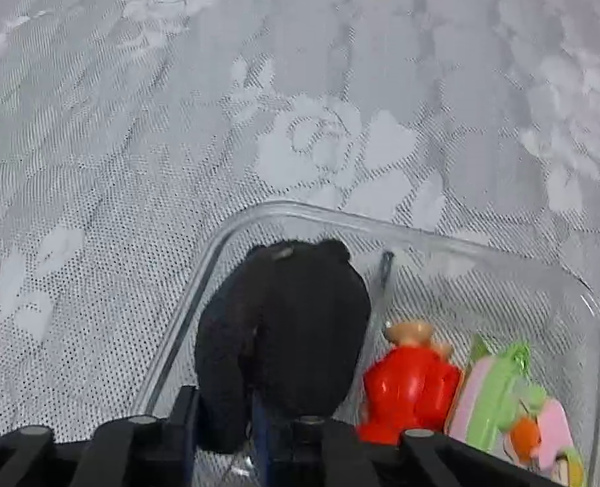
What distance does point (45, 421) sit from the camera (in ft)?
0.711

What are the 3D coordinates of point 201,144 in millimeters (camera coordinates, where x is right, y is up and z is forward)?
(-63, 66, 318)

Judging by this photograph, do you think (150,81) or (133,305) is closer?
(133,305)

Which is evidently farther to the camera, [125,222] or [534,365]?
[125,222]

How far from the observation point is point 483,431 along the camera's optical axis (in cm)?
16.2

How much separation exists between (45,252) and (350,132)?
8.25 inches

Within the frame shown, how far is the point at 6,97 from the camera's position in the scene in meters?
0.362

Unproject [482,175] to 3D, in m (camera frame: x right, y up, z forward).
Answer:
(0.118, 0.044, 0.302)

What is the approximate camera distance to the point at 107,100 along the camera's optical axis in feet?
1.142

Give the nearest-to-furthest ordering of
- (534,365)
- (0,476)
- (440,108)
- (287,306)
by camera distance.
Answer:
(0,476) → (287,306) → (534,365) → (440,108)

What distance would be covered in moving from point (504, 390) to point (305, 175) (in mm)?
180

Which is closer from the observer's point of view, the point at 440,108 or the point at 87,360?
the point at 87,360

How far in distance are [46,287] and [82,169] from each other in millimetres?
92

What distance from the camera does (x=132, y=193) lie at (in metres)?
0.297

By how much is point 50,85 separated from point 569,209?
0.406m

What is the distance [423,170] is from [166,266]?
16.8cm

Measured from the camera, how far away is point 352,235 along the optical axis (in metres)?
0.279

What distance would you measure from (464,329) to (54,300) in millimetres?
227

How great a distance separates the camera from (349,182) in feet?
0.983

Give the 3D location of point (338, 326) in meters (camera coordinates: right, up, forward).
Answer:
(0.015, -0.032, 0.187)

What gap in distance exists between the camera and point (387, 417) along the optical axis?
185mm

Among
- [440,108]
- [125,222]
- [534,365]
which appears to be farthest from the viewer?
[440,108]

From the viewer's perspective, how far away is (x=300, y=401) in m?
0.170
